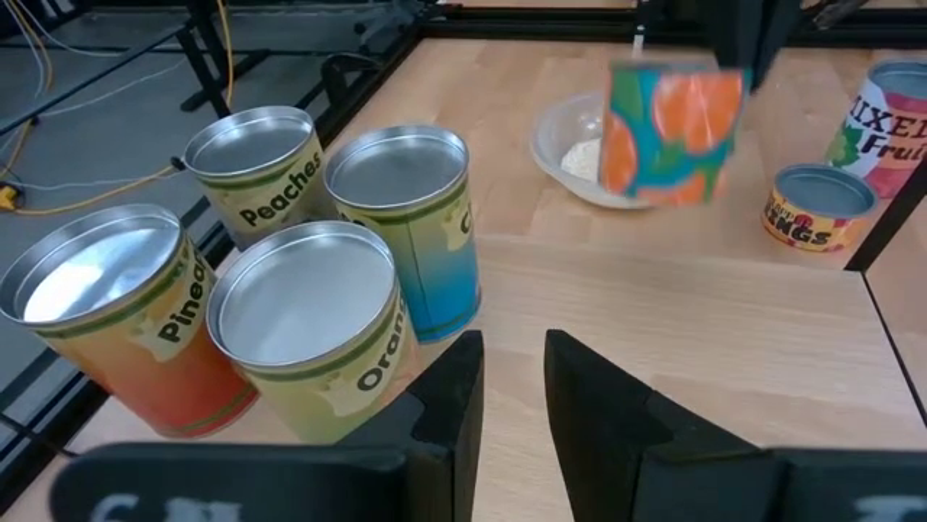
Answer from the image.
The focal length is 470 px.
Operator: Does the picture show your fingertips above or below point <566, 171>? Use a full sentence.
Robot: In the picture, the fingertips are below point <566, 171>.
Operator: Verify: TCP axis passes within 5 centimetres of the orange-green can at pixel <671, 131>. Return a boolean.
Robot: False
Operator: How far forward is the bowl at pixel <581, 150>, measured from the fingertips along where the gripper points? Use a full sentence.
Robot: Only counting the approach direction, the bowl at pixel <581, 150> is forward of the fingertip plane by 35.5 centimetres.
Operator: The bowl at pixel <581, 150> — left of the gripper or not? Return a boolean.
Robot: False
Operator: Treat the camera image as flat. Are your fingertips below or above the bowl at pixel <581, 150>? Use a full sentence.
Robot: In the camera image, the fingertips are below the bowl at pixel <581, 150>.
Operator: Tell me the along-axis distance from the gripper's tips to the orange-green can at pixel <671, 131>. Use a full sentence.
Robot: The forward distance from the fingertips along the approach axis to the orange-green can at pixel <671, 131> is 11.3 centimetres.
